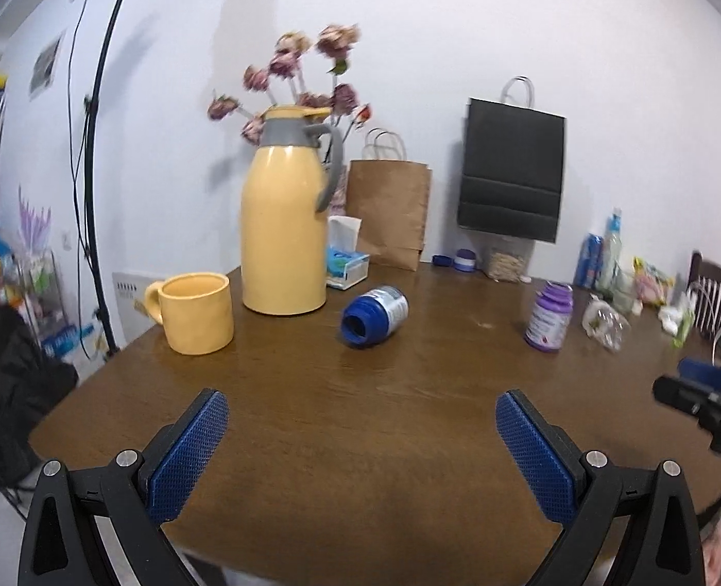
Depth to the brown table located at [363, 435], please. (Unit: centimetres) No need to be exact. 26 centimetres.
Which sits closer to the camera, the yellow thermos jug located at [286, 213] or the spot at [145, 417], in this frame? The spot at [145, 417] is nearer.
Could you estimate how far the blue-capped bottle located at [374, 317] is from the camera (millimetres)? Roughly 382 millimetres from the viewpoint.
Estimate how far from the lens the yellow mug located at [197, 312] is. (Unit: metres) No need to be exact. 0.32 metres or so.
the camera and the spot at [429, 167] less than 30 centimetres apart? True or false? false
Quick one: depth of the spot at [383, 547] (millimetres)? Roughly 157 millimetres from the viewpoint.
